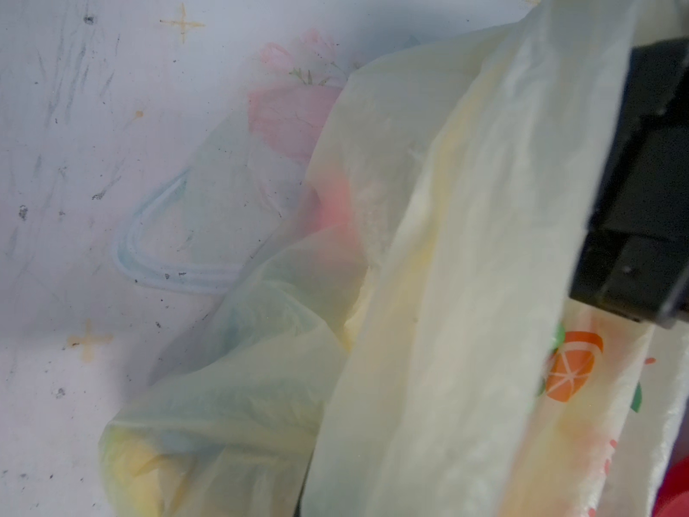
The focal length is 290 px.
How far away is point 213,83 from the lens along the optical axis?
216 mm

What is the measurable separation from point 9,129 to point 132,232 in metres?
0.094

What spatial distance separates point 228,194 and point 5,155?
0.435ft

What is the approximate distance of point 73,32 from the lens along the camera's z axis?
0.198 m

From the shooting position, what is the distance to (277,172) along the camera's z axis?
215 mm

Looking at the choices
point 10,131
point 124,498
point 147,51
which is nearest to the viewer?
point 124,498

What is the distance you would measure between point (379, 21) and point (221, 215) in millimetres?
208

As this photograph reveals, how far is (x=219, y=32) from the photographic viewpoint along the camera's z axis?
0.225 meters

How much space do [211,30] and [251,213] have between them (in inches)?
5.31

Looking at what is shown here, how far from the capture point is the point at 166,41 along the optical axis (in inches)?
8.38

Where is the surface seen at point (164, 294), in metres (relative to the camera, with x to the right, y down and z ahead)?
(-0.117, 0.022, 0.181)

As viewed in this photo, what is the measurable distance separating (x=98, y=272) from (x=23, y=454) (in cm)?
10.2

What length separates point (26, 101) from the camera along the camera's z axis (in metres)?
0.182

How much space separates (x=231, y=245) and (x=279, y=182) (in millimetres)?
55

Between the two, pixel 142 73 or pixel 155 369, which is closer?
pixel 155 369

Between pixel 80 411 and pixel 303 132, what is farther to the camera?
pixel 303 132

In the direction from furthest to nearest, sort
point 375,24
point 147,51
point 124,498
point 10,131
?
point 375,24, point 147,51, point 10,131, point 124,498

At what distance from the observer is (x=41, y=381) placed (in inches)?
6.11

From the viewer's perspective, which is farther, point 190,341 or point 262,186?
point 262,186

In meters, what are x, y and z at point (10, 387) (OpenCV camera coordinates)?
(-0.192, 0.069, 0.151)

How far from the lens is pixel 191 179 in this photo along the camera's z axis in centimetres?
19.9

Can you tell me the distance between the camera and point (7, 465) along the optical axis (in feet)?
0.471

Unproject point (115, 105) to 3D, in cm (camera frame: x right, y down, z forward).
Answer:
(-15.6, -9.7, 19.6)
